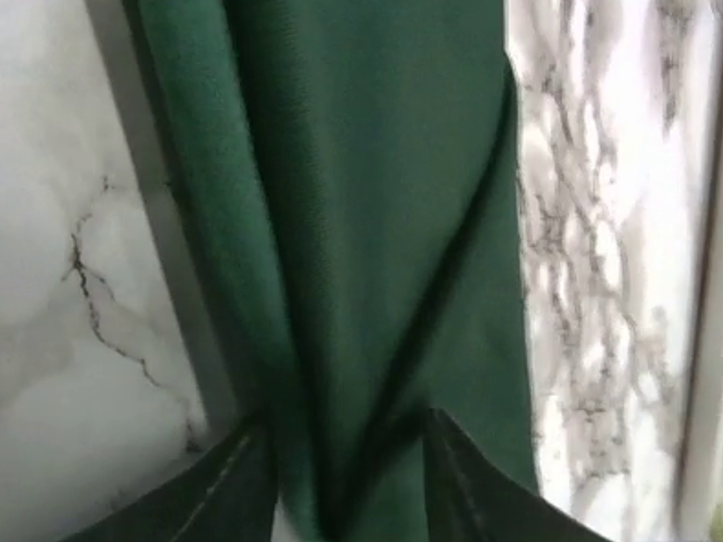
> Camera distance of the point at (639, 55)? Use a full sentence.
Measured from the camera, the point at (639, 55) is 24.7 cm away.
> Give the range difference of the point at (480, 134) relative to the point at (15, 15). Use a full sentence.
Along the optical axis, the point at (480, 134) is offset behind the point at (15, 15) by 4.8 cm.
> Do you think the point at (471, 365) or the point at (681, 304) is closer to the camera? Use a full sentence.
Between the point at (471, 365) and the point at (681, 304), the lens is nearest to the point at (471, 365).
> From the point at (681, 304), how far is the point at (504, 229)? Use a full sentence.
From the point at (681, 304) to the point at (504, 229) it is 19.7 cm.
